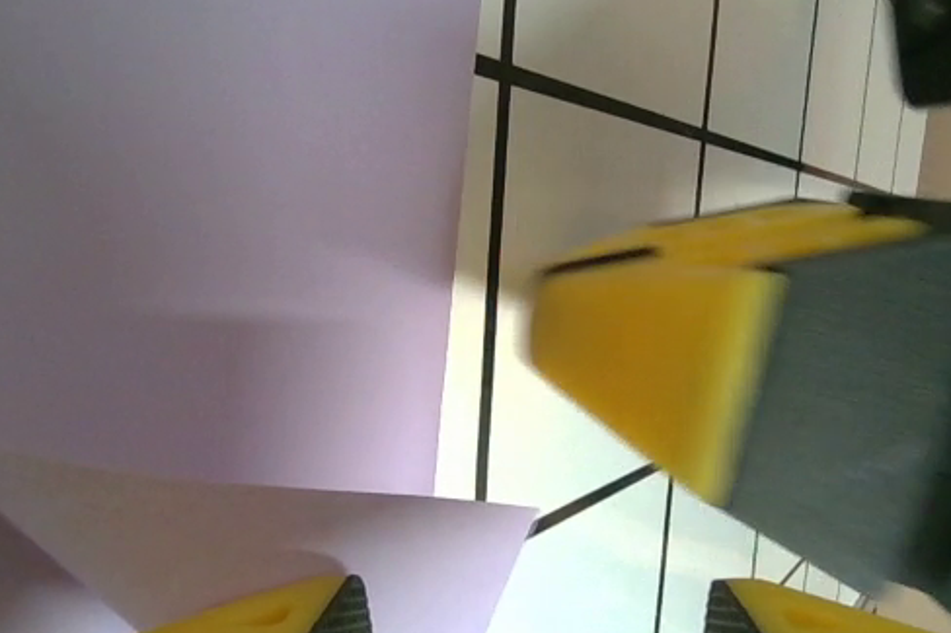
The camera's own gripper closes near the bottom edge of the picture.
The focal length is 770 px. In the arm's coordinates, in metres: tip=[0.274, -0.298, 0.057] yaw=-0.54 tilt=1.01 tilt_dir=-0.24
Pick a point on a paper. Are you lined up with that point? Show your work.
Paper: at (168, 550)
Spot straight below the gripper: (278, 515)
Error right in the picture ≈ -0.018 m
Error up in the picture ≈ 0.002 m
Picture right, in the arm's axes = (cos(yaw), sin(yaw)) = (cos(-0.54), sin(-0.54)) = (0.858, -0.514)
Picture up, in the arm's axes = (-sin(yaw), cos(yaw)) = (0.514, 0.858)
Move = error right × picture right + error up × picture up = -0.018 × (0.858, -0.514) + 0.002 × (0.514, 0.858) = (-0.014, 0.011) m
Target = tip + move = (0.274, -0.298) + (-0.014, 0.011) = (0.260, -0.287) m
Length of the move = √((-0.014)² + 0.011²) = 0.018 m
Lined up (within 0.02 m)? 0.018 < 0.02, so yes
